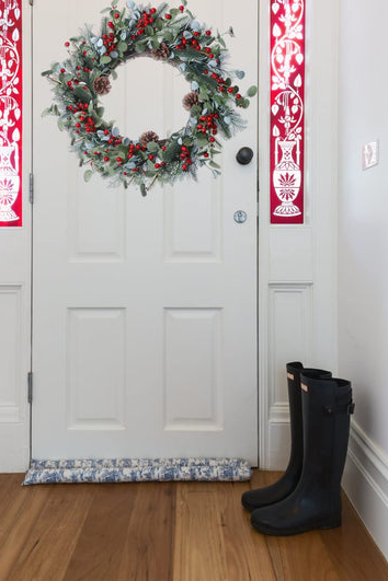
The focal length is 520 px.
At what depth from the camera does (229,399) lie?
1.91m

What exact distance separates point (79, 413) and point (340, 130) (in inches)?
54.9

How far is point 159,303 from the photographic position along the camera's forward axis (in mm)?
1898

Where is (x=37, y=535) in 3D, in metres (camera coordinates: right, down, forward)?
(-0.44, 0.69, 1.46)

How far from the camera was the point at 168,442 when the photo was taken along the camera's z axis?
191cm

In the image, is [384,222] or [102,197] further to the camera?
[102,197]

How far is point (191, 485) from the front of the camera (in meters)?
1.79

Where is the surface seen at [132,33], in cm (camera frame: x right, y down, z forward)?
(-22, -93, 182)

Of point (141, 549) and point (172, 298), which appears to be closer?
point (141, 549)

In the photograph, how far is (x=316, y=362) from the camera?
191cm

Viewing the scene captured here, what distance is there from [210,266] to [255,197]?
30 cm

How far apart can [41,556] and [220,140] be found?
1.43 metres

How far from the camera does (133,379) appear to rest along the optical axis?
6.25 ft

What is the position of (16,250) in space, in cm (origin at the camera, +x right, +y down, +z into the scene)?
(-65, -15, 188)

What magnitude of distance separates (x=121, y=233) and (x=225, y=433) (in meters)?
0.83

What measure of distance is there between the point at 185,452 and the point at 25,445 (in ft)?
1.92

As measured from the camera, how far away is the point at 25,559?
4.39ft

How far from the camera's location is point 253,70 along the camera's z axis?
6.07 feet

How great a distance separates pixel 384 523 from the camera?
1400mm

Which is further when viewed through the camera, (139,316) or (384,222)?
(139,316)

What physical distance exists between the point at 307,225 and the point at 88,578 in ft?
4.29
